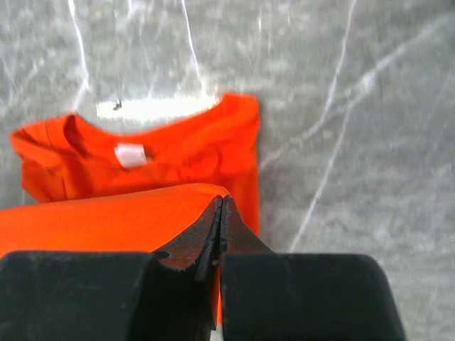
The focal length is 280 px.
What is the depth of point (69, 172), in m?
0.28
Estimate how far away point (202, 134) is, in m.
0.25
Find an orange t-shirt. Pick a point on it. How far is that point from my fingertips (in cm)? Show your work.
Where the fingertips would meet: at (223, 203), depth ≈ 14.9 cm
Orange t-shirt: at (70, 158), depth ≈ 27.8 cm
Forward = object depth - fingertip depth = 27.8 - 14.9 = 12.9 cm
Right of the fingertips ≈ -15.8 cm
Down from the fingertips ≈ -2.9 cm
Distance = sqrt(forward^2 + right^2 + down^2) = sqrt(12.9^2 + (-15.8)^2 + (-2.9)^2) = 20.6 cm
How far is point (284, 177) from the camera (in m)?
0.27
